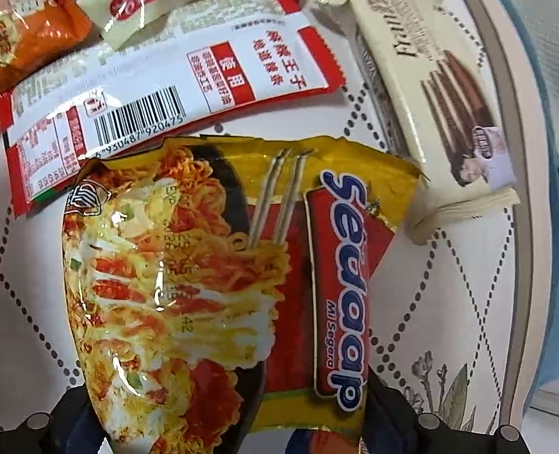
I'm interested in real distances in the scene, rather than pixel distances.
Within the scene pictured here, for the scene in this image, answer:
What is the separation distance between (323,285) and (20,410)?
0.189 m

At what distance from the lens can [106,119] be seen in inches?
5.45

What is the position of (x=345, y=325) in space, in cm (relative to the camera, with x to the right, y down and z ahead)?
(1.7, 2.5, 7.8)

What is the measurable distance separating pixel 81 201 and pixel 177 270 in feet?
0.106

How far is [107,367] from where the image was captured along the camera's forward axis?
2.46 inches

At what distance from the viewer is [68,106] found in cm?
13.5

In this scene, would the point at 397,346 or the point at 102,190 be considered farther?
the point at 397,346

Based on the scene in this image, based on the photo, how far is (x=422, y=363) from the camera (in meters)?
0.163

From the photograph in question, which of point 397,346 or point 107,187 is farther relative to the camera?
point 397,346

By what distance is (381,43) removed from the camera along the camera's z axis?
0.149m

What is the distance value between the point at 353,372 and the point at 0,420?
209 millimetres

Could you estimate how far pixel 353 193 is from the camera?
3.40 inches

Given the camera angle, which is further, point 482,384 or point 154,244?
point 482,384

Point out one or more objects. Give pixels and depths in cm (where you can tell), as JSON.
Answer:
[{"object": "Sedaap instant noodle pack", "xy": [214, 308], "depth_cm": 7.0}, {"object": "red-and-white packet", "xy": [158, 94], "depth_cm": 14.4}, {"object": "cream wafer stick box", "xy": [438, 94]}]

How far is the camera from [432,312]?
168 mm

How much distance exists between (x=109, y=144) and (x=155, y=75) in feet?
0.144

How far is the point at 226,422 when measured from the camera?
6.5cm

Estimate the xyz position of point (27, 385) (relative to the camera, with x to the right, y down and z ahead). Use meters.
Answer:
(-0.141, 0.085, 0.119)
